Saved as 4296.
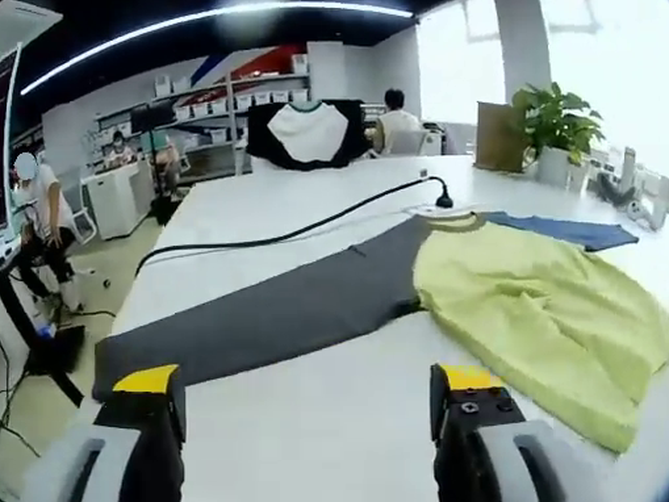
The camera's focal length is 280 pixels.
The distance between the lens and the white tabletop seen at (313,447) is 13.5 cm.
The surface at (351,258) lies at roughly 34.0 cm from the camera.
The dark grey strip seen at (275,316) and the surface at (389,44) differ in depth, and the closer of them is the dark grey strip seen at (275,316).
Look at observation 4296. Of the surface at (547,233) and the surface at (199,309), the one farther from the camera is the surface at (547,233).
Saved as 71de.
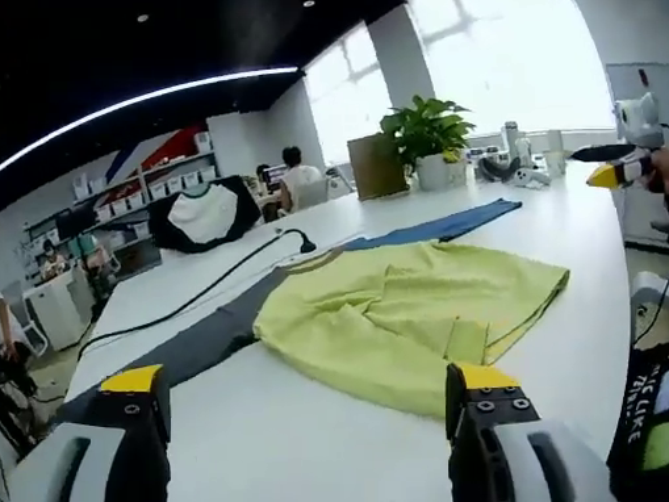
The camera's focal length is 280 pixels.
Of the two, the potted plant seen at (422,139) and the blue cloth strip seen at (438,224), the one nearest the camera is the blue cloth strip.
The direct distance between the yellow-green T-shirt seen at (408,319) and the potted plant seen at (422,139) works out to 86.6 cm.
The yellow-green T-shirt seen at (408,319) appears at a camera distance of 25.4 cm.
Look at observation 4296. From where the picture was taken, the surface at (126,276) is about 171.8 cm away.
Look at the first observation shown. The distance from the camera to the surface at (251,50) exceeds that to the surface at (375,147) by 115.3 cm.
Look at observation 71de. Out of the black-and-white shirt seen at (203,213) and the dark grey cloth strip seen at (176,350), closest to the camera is the dark grey cloth strip.
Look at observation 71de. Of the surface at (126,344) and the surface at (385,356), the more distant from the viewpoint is the surface at (126,344).
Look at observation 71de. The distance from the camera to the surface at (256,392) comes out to 22.7 cm.
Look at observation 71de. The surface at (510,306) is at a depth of 24.3 cm.
